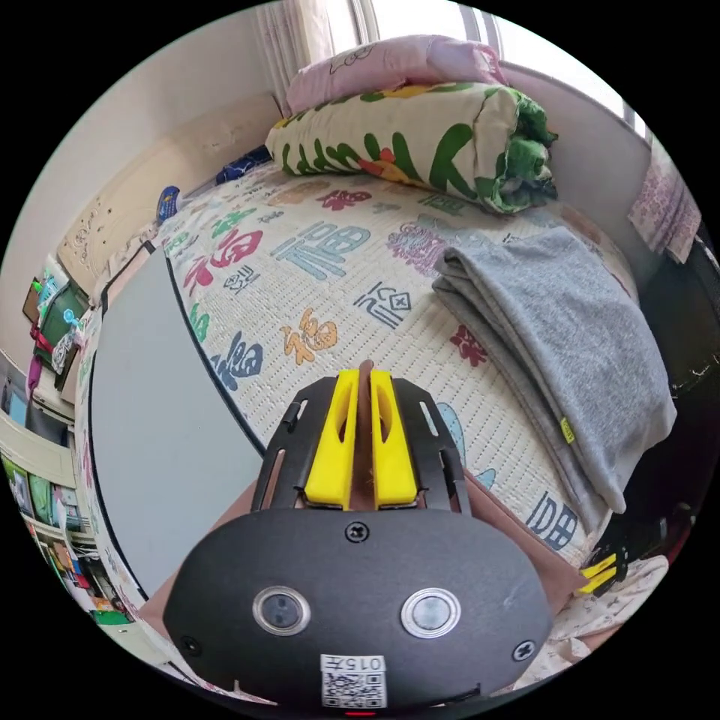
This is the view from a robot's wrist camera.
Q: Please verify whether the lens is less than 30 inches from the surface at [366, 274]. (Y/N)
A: Y
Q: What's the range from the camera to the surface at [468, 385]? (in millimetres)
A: Depth: 262 millimetres.
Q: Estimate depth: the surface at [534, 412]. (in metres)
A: It's about 0.222 metres away.
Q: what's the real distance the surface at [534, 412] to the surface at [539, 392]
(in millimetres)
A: Just about 28 millimetres.
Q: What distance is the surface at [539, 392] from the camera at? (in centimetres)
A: It's 22.1 centimetres away.
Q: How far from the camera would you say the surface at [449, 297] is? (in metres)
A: It's 0.302 metres away.
